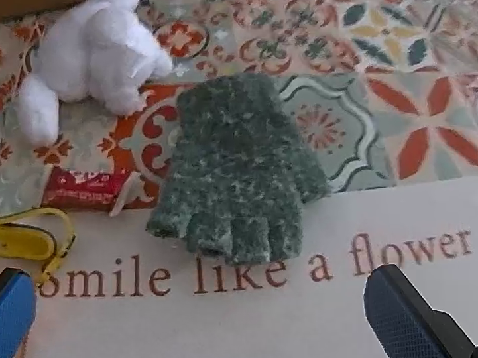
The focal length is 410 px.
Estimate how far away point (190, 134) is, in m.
0.249
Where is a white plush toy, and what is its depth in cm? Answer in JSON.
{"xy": [99, 54], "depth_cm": 25.7}
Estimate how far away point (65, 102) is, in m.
0.300
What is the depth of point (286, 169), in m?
0.226
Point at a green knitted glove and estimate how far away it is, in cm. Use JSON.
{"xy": [239, 185], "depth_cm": 21.6}
